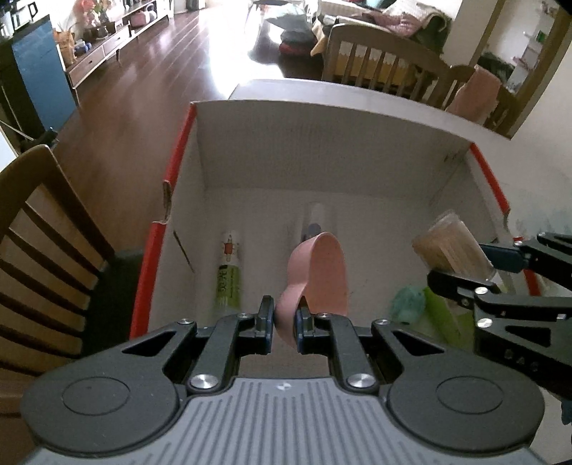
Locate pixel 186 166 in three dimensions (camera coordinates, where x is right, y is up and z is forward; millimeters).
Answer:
(-71, 53, 183)

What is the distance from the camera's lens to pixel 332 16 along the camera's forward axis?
1.471 m

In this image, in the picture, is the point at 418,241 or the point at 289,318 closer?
the point at 289,318

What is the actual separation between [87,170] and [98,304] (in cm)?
116.0

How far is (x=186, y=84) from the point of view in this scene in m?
1.704

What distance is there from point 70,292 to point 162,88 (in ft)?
5.197

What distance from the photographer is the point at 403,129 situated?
0.217 meters

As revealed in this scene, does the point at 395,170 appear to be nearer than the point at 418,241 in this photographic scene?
No

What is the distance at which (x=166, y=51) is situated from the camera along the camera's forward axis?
2021 millimetres

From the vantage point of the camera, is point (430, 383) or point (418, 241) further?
point (418, 241)

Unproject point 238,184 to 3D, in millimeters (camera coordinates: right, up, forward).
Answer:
(-47, 58, 275)

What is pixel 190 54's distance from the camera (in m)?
1.984

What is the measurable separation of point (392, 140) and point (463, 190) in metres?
0.100

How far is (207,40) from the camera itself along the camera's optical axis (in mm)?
2193

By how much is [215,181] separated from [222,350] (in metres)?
0.220

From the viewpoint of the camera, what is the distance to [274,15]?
172.2 centimetres

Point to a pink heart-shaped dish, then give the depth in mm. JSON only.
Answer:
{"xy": [322, 275], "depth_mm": 158}

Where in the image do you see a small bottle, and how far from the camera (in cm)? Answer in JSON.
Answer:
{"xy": [315, 222], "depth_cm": 23.2}

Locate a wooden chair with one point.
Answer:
(39,258)

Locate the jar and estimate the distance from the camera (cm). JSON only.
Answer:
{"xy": [452, 247], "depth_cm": 15.4}

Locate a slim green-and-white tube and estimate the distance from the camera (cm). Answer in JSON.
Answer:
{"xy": [229, 275], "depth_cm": 21.8}

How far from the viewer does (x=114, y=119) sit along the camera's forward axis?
4.733 feet
